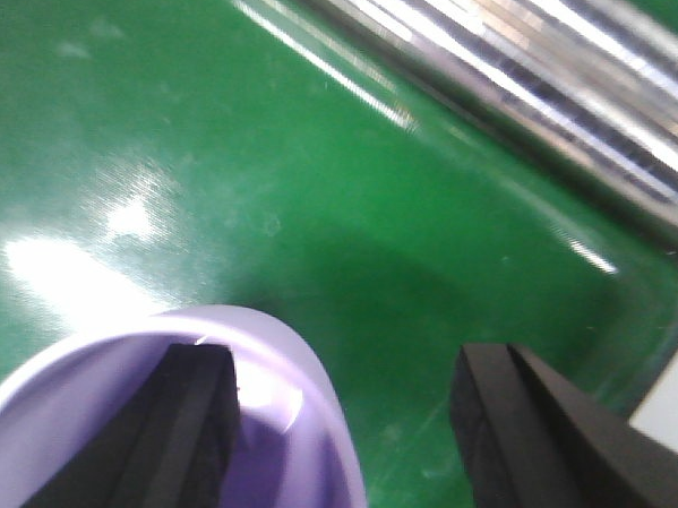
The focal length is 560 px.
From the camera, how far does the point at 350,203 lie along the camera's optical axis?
209mm

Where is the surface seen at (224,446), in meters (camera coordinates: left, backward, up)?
(0.021, -0.104, -0.035)

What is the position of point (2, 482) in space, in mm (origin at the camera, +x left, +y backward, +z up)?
(67, -113, -45)

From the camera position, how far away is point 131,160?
0.205 metres

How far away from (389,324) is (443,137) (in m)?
0.074

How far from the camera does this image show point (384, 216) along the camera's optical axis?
0.210 m

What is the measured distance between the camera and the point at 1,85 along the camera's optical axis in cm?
20.3

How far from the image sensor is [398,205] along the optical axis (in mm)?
210

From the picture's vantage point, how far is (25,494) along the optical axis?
122 mm

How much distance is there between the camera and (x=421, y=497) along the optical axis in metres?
0.211

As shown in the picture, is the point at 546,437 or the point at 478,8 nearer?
the point at 546,437

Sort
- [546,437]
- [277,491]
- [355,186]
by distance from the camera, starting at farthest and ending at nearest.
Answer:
[355,186], [277,491], [546,437]

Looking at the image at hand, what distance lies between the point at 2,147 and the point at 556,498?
211 millimetres

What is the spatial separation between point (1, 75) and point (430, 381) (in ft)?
0.634

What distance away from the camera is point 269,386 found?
0.656ft

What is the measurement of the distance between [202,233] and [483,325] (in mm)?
111

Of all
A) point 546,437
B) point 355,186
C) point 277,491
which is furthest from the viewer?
point 355,186

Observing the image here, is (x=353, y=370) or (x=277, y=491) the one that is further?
(x=353, y=370)

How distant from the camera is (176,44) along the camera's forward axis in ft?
0.669

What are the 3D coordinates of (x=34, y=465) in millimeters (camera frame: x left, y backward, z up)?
(65, -122, -45)

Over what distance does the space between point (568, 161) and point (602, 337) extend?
68 mm

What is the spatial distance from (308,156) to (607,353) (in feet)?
0.444
